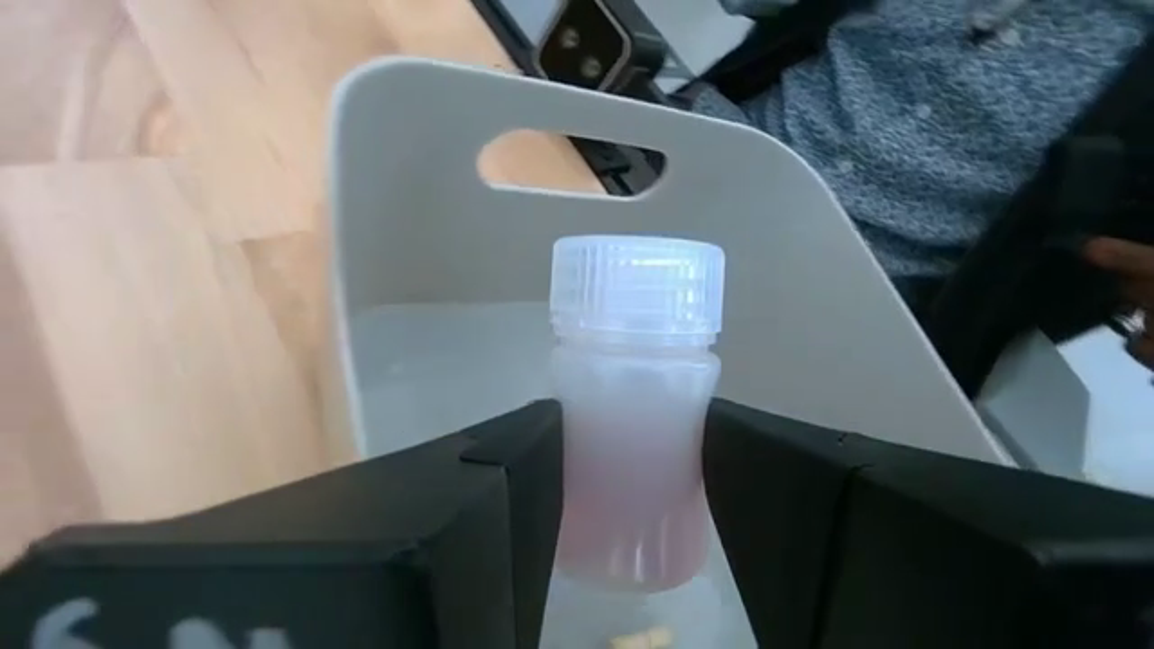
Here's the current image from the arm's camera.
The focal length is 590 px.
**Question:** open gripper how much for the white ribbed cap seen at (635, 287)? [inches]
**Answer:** That'd be about 0.6 in.

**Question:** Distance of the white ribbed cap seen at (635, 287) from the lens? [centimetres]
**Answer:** Its depth is about 9.3 cm.

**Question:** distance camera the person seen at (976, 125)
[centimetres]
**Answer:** The camera is 50.7 cm from the person seen at (976, 125).

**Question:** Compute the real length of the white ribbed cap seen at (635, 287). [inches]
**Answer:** Maybe 1.1 in.

